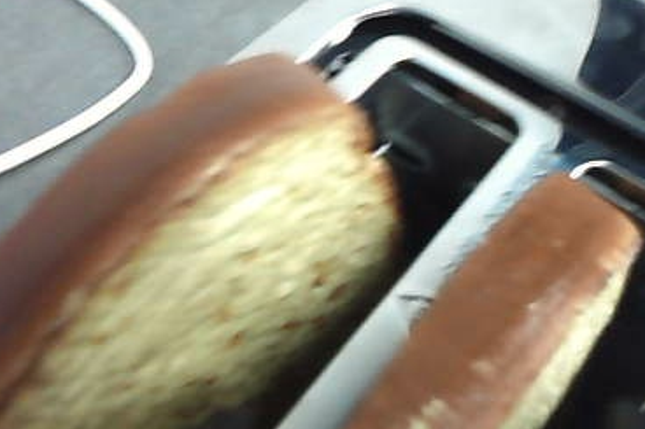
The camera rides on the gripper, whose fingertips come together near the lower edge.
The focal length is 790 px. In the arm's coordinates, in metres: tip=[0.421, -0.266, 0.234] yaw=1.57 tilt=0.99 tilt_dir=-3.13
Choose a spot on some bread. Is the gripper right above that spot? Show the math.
Bread: pixel (465, 391)
Where the gripper would land: (440, 424)
Offset right in the picture ≈ 0.004 m
Offset up in the picture ≈ -0.004 m
Picture right, in the arm's axes = (cos(yaw), sin(yaw)) = (cos(1.57), sin(1.57)) = (0.001, 1.000)
Picture up, in the arm's axes = (-sin(yaw), cos(yaw)) = (-1.000, 0.001)
Move = offset right × picture right + offset up × picture up = 0.004 × (0.001, 1.000) + (-0.004) × (-1.000, 0.001) = (0.004, 0.004) m
New position = tip + move = (0.421, -0.266) + (0.004, 0.004) = (0.425, -0.262) m
Length of the move = √(0.004² + 0.004²) = 0.006 m
Lined up (within 0.02 m)? 0.006 < 0.02, so yes
